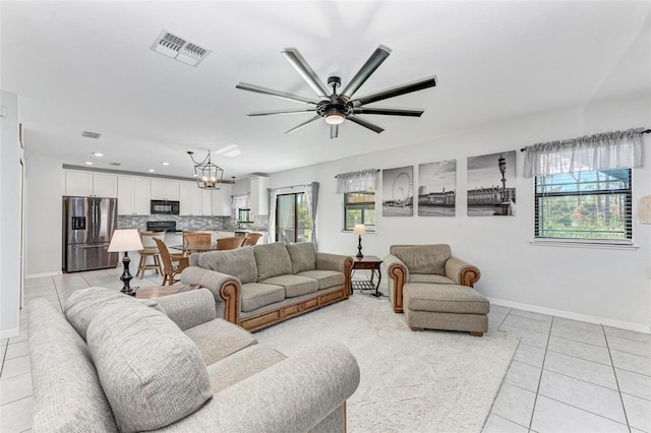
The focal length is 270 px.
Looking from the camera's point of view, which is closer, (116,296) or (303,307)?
(116,296)

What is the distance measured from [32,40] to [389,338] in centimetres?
394

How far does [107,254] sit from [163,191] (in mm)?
2127

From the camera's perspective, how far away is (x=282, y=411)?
0.92 m

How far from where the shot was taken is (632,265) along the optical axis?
120 inches

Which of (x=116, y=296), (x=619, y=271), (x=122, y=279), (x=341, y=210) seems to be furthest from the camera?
(x=341, y=210)

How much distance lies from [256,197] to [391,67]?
600cm

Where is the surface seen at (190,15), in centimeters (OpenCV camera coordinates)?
(-91, -136, 185)

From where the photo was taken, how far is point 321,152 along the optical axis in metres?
5.54

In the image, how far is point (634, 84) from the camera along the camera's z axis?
9.11 feet

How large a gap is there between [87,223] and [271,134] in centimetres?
529

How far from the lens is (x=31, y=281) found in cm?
532

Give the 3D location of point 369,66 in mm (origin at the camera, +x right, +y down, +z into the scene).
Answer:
(297, -1006, 1834)

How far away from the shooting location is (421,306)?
2.92 metres

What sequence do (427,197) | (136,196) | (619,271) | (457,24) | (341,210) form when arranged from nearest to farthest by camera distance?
(457,24), (619,271), (427,197), (341,210), (136,196)

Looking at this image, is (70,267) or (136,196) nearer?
(70,267)

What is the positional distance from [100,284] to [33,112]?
3.15 meters

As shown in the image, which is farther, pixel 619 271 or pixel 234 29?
pixel 619 271

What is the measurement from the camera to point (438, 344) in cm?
270

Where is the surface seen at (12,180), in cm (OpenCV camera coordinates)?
(-343, -40, 300)

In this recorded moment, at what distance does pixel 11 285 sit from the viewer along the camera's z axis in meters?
3.01

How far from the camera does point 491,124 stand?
393cm

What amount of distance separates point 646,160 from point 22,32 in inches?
229
